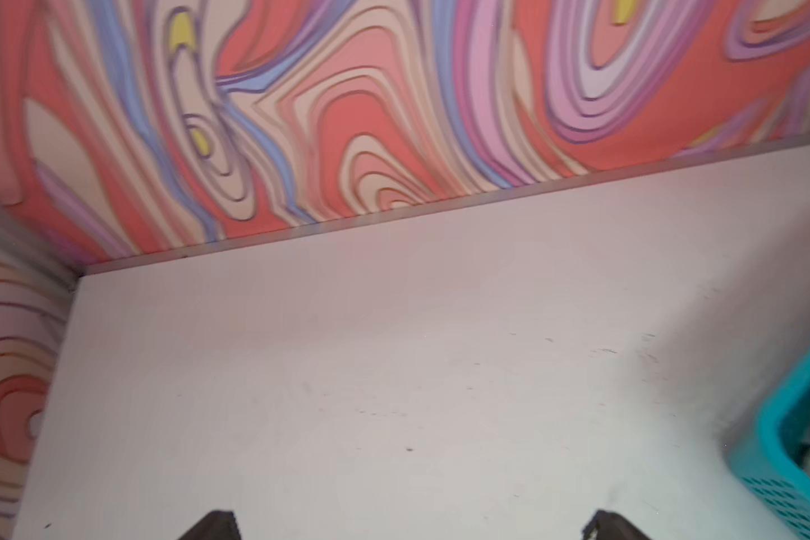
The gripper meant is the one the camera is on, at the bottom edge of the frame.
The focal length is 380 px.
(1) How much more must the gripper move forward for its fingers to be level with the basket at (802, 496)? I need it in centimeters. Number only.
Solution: 12.2
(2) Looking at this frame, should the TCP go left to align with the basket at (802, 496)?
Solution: No
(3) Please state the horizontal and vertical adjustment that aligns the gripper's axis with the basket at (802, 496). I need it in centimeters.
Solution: right 28.0, down 13.6
